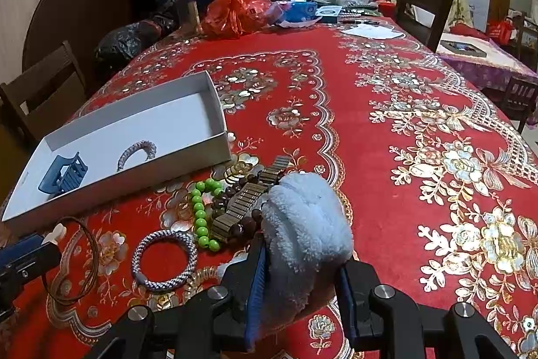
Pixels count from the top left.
The span of the fluffy pale blue scrunchie from edge to edge is 3.1 centimeters.
The photo places the red bag at (238, 14) at a depth of 67.1 centimeters.
The actual distance between the red bag at (238, 14) and the fluffy pale blue scrunchie at (307, 233) is close to 77.8 centimeters.
